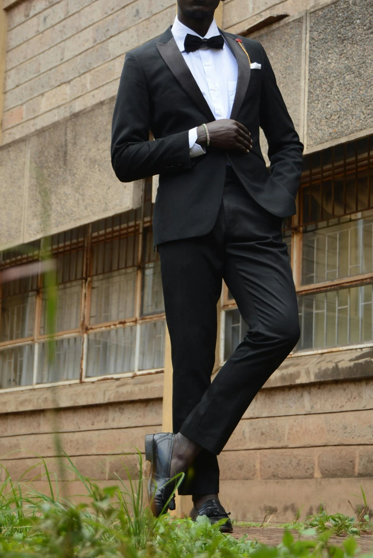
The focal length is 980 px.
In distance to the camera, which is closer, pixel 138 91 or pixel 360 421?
pixel 138 91

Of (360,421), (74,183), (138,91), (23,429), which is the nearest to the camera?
(138,91)

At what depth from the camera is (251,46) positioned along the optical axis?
392 cm

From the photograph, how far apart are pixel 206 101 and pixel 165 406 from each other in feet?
12.4

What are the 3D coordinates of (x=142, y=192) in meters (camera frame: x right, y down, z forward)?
(-0.32, -0.64, 7.16)

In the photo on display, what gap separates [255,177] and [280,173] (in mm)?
160

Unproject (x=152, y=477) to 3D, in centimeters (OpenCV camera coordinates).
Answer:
(-12, 69, 342)

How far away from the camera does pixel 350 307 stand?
255 inches

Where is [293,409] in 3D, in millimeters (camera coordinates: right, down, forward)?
(720, 878, 6599)

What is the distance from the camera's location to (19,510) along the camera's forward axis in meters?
2.65

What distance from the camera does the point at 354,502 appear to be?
594cm

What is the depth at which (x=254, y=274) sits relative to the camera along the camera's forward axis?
3.50 meters

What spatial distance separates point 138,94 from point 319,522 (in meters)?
1.80

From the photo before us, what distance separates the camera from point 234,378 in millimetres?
3390

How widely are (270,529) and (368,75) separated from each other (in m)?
2.85

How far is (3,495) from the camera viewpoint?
11.5 ft

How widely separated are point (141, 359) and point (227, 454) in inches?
71.3

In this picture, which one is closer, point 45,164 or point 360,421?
point 360,421

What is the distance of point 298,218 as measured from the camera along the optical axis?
7.02m

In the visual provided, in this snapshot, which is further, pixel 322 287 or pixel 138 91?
pixel 322 287

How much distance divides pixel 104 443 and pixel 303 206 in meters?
3.03

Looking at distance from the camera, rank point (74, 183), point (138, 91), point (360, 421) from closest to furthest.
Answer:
point (138, 91), point (360, 421), point (74, 183)

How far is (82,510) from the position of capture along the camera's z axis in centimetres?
241
